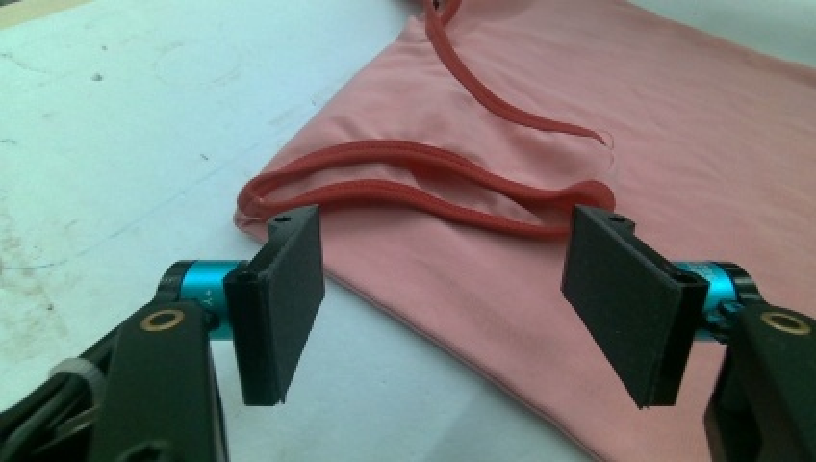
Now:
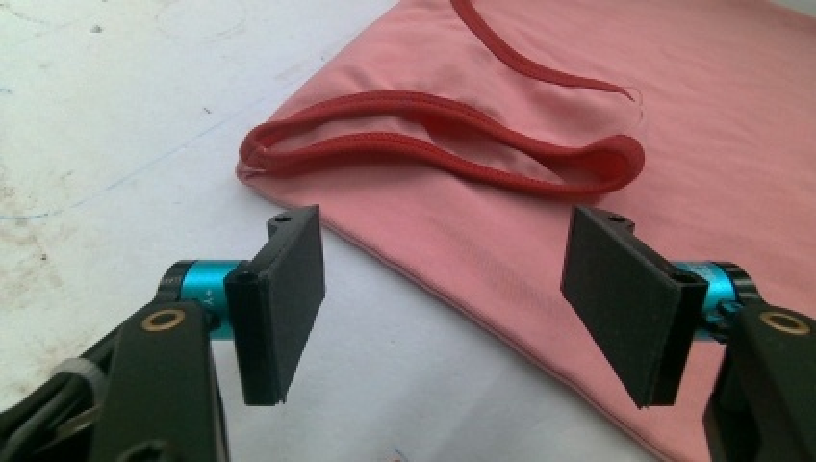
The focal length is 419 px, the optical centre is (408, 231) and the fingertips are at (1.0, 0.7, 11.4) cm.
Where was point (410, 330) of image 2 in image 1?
[400, 370]
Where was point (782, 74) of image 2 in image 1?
[743, 111]
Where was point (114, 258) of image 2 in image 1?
[118, 306]
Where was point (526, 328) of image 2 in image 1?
[508, 365]
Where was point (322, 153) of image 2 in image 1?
[315, 200]
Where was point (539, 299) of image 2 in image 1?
[521, 337]
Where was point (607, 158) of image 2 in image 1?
[581, 201]
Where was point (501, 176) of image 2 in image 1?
[484, 218]
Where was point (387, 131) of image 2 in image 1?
[376, 178]
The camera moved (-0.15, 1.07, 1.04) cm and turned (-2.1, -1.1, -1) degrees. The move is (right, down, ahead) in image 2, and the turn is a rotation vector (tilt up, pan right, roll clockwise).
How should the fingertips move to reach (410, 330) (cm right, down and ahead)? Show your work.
Match in image 1: (400, 370)
Lens distortion: small
Without the rotation = (400, 370) rotated by (2.1, 1.1, 1) degrees = (406, 353)
Disparity in y = 353 - 330 = 23 px
Pixels from centre = 353 - 231 = 122 px
Depth = (focal length * move down - pixels from centre * move ahead) / disparity = (419 * 1.07 - 122 * 1.04) / 23 = (448.33 - 126.88) / 23 = 321.45 / 23 = 14.0 cm
Right of the camera = (x - centre x) * depth / focal length = (410 - 408) * 14.0 / 419 = 0.1 cm
Down from the camera = (y - centre y) * depth / focal length = (330 - 231) * 14.0 / 419 = 3.3 cm
From the fingertips = (right, down, depth) - fingertips = (0.1, 3.3, 14.0) - (1.0, 0.7, 11.4) = (-0.9, 2.6, 2.6) cm
Between the fingers? no
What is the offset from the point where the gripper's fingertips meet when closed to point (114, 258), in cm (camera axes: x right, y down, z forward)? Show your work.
Match in image 1: (118, 306)
Lens distortion: small
Without the rotation = (118, 306) rotated by (2.1, 1.1, 1) degrees = (130, 284)
Disparity in y = 284 - 258 = 26 px
Pixels from centre = 284 - 231 = 53 px
Depth = (focal length * move down - pixels from centre * move ahead) / disparity = (419 * 1.07 - 53 * 1.04) / 26 = (448.33 - 55.12) / 26 = 393.21 / 26 = 15.1 cm
Right of the camera = (x - centre x) * depth / focal length = (114 - 408) * 15.1 / 419 = -10.6 cm
Down from the camera = (y - centre y) * depth / focal length = (258 - 231) * 15.1 / 419 = 1.0 cm
From the fingertips = (right, down, depth) - fingertips = (-10.6, 1.0, 15.1) - (1.0, 0.7, 11.4) = (-11.6, 0.3, 3.7) cm
Between the fingers? no
